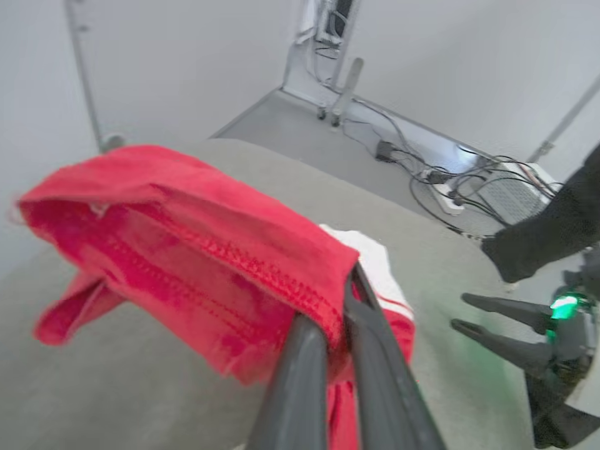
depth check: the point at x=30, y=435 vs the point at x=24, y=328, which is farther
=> the point at x=24, y=328
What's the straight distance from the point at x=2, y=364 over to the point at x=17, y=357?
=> 9 millimetres
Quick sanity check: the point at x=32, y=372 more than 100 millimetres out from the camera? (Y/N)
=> Y
